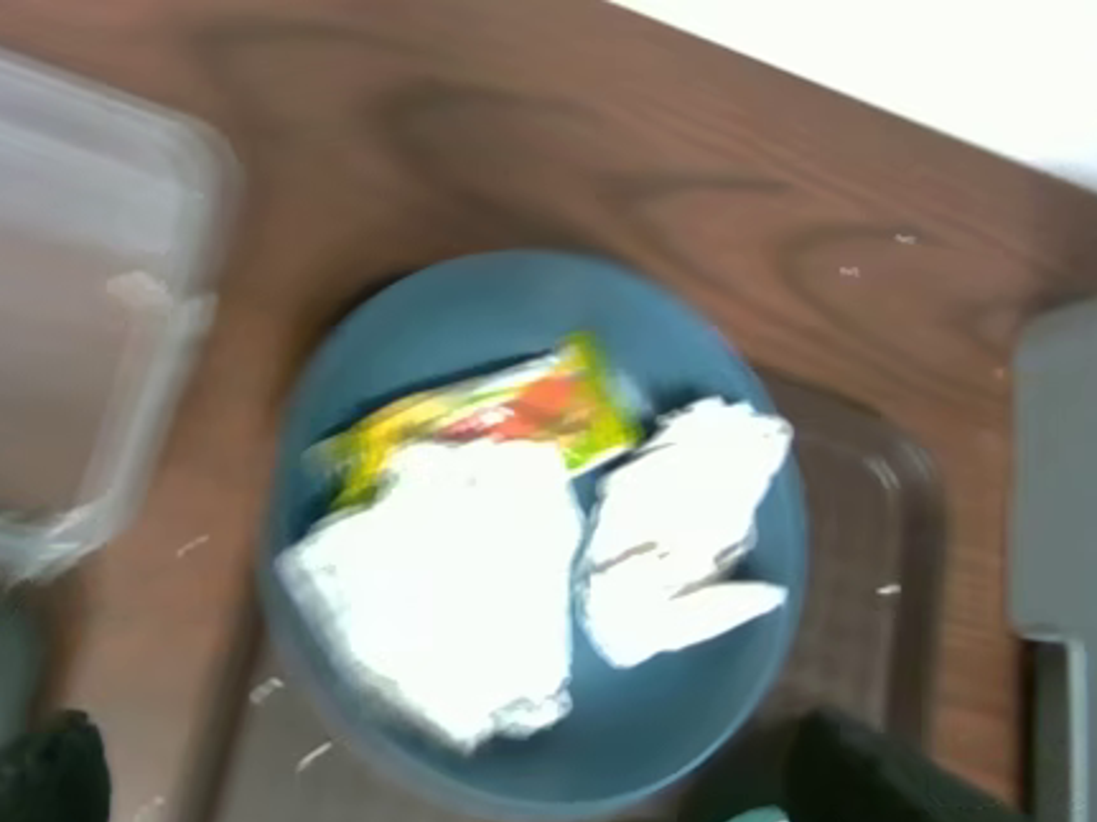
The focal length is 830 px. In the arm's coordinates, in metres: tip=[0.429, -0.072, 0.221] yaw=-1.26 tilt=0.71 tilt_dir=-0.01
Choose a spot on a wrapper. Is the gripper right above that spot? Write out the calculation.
Wrapper: pixel (472, 416)
Where the gripper would land: (275, 667)
Gap right in the image ~ 0.069 m
Gap up in the image ~ 0.098 m
Image right, in the arm's axes = (cos(yaw), sin(yaw)) = (cos(-1.26), sin(-1.26)) = (0.306, -0.952)
Image up, in the arm's axes = (-sin(yaw), cos(yaw)) = (0.952, 0.306)
Move = gap right * image right + gap up * image up = 0.069 * (0.306, -0.952) + 0.098 * (0.952, 0.306) = (0.114, -0.036) m
Goal = tip + move = (0.429, -0.072) + (0.114, -0.036) = (0.543, -0.108) m
Distance to move = sqrt(0.114**2 + (-0.036)**2) = 0.120 m
Lined up (within 0.02 m)? 0.120 >= 0.02, so no
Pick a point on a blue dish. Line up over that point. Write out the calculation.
Blue dish: pixel (436, 332)
Where the gripper would land: (275, 667)
Gap right in the image ~ 0.053 m
Gap up in the image ~ 0.130 m
Image right, in the arm's axes = (cos(yaw), sin(yaw)) = (cos(-1.26), sin(-1.26)) = (0.306, -0.952)
Image up, in the arm's axes = (-sin(yaw), cos(yaw)) = (0.952, 0.306)
Move = gap right * image right + gap up * image up = 0.053 * (0.306, -0.952) + 0.130 * (0.952, 0.306) = (0.140, -0.011) m
Goal = tip + move = (0.429, -0.072) + (0.140, -0.011) = (0.569, -0.083) m
Distance to move = sqrt(0.140**2 + (-0.011)**2) = 0.140 m
Lined up already (within 0.02 m)? 0.140 >= 0.02, so no
